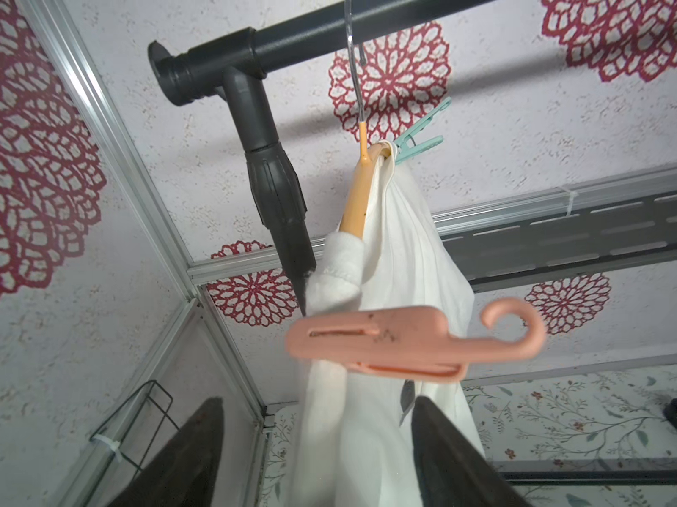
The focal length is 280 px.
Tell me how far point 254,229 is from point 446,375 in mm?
477

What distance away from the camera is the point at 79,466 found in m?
0.306

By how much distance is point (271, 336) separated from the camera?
0.647 meters

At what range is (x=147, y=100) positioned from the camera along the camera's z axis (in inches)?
15.80

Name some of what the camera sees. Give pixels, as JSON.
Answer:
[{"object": "orange hanger", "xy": [359, 193]}, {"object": "green clothespin", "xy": [422, 148]}, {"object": "rack post", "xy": [272, 175]}]

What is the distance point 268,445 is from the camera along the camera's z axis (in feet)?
2.206

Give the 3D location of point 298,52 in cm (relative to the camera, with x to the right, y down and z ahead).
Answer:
(-2.0, -9.3, 13.8)

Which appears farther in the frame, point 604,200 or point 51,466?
point 604,200

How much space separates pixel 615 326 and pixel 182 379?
33.65 inches

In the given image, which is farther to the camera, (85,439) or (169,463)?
(85,439)

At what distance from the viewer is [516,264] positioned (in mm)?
438

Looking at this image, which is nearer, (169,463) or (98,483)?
(169,463)

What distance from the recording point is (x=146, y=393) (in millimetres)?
389

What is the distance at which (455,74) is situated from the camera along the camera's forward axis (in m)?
0.387

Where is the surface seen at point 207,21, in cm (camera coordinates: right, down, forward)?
(-16.9, -28.0, 35.4)

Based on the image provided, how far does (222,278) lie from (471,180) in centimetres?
48.7

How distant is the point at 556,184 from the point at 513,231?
0.310 feet

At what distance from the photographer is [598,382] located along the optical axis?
632 millimetres
